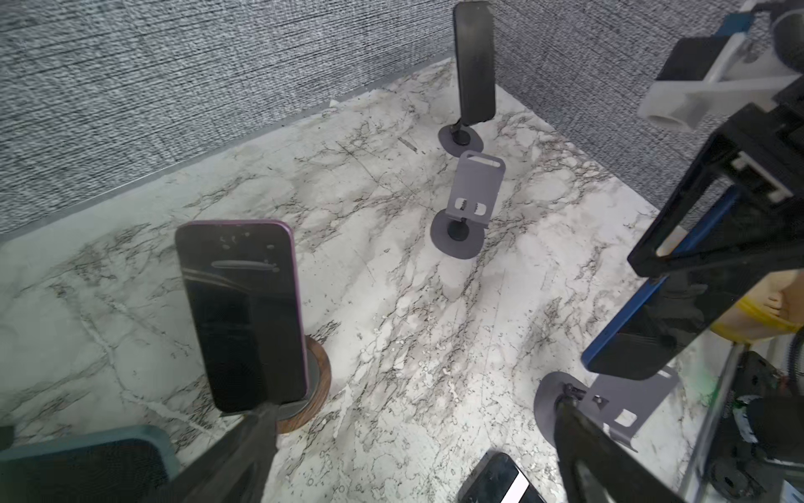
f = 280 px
Current distance from fingertips to the dark round stand @ (297, 413)?
Estimated at 0.238m.

tcp to the grey phone stand @ (450, 238) along the approach axis, how far
0.314m.

what's the side-to-side gap from the fingers to the grey phone stand @ (450, 238)
0.059m right.

